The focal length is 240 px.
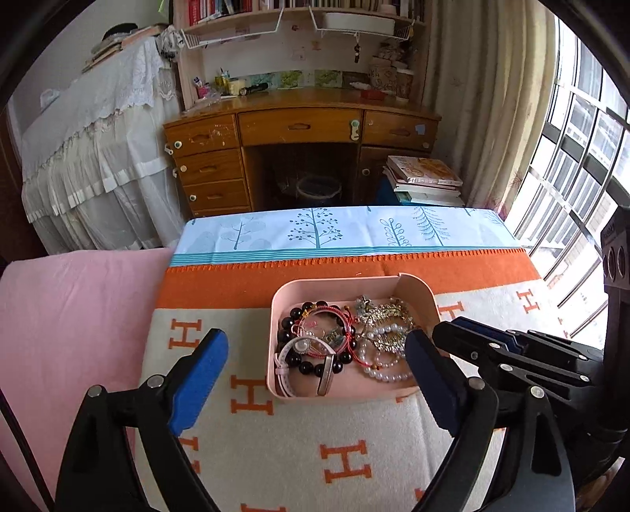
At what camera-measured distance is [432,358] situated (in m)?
0.083

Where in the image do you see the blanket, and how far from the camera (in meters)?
(275, 440), 0.194 meters

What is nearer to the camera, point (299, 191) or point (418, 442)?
point (418, 442)

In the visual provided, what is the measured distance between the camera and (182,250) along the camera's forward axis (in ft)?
1.184

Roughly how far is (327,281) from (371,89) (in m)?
1.245

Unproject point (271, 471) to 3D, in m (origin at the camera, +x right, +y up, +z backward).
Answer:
(-0.041, -0.199, -0.171)

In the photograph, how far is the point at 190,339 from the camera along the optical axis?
264 millimetres

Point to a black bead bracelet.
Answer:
[289, 327]

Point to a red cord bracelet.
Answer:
(338, 315)

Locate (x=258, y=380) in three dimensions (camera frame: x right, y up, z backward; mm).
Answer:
(-59, -122, -236)

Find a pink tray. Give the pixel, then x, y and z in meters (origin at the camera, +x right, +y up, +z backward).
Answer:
(347, 284), at (0.038, -0.019, -0.271)

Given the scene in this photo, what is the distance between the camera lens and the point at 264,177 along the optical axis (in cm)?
120.8

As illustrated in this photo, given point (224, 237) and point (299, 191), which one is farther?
point (299, 191)

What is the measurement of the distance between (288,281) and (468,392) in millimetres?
273

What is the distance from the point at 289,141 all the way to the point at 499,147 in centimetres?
77.4

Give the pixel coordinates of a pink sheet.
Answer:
[71, 315]

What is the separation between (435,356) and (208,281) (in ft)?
1.006

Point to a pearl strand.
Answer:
(388, 373)

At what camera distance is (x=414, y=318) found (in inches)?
10.38

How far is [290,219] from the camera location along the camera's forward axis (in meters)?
0.405

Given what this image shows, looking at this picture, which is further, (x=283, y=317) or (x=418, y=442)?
(x=283, y=317)

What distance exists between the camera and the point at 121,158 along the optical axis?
74.4 centimetres

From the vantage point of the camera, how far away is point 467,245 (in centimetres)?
36.6
